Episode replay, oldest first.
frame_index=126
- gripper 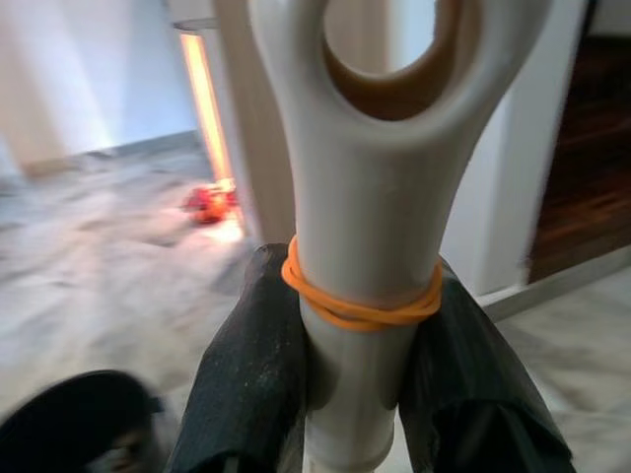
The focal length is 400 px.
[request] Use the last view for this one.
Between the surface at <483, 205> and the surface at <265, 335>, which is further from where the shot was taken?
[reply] the surface at <483, 205>
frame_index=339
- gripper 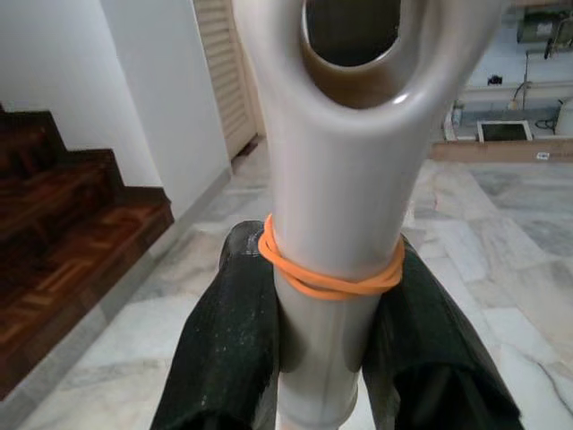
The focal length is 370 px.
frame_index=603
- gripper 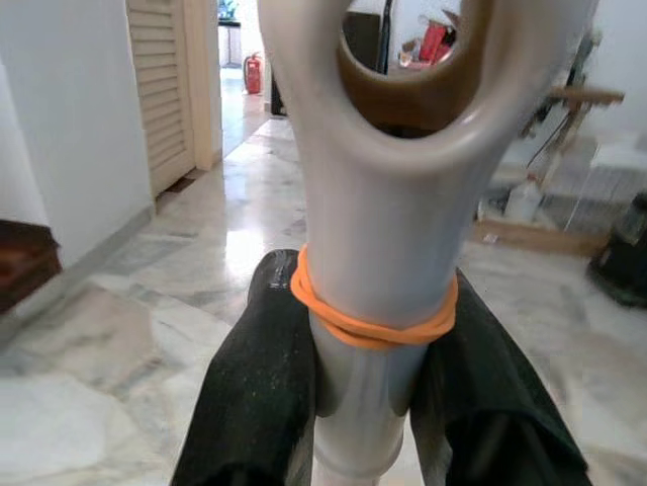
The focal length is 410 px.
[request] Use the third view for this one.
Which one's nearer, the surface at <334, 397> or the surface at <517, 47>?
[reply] the surface at <517, 47>
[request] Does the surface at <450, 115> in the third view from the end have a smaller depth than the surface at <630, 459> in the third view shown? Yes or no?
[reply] yes
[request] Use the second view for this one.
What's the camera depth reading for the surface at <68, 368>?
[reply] 997 mm
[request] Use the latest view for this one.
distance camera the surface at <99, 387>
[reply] 1021 mm
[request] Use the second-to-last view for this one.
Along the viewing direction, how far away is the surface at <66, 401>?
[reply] 924 mm
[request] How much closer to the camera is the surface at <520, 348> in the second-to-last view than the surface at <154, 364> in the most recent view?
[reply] 193 mm
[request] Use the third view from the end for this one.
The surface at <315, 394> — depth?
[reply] 74 mm
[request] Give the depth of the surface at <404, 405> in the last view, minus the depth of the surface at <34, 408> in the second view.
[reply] -833 mm
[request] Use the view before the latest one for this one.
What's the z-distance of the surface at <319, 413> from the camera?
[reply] 86 mm
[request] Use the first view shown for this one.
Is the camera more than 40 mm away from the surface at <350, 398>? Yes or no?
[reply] yes
